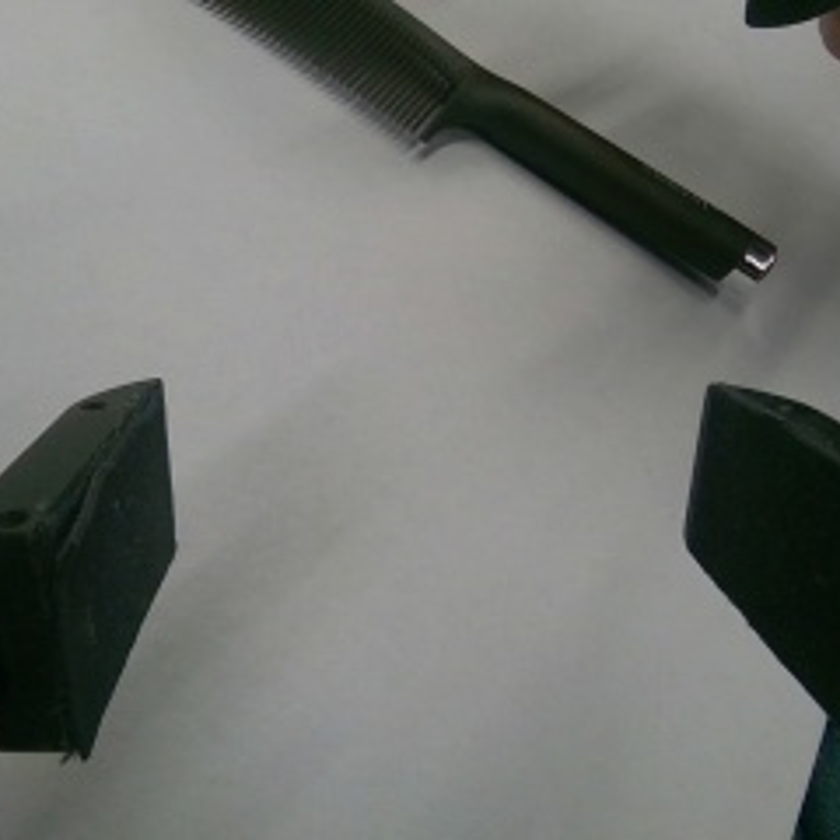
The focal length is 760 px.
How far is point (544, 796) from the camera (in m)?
0.148
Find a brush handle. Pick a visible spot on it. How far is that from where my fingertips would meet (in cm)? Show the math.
Where the fingertips would meet: at (421, 433), depth ≈ 11.2 cm
Brush handle: at (607, 183), depth ≈ 24.5 cm
Forward = object depth − fingertip depth = 24.5 − 11.2 = 13.3 cm
Right of the fingertips ≈ 7.2 cm
Down from the fingertips ≈ -7.8 cm
Total distance = √(forward² + right² + down²) = √(13.3² + 7.2² + (-7.8)²) = 17.0 cm
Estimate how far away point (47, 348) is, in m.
0.155
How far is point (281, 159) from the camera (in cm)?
21.1
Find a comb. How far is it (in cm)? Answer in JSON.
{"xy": [372, 54], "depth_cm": 24.6}
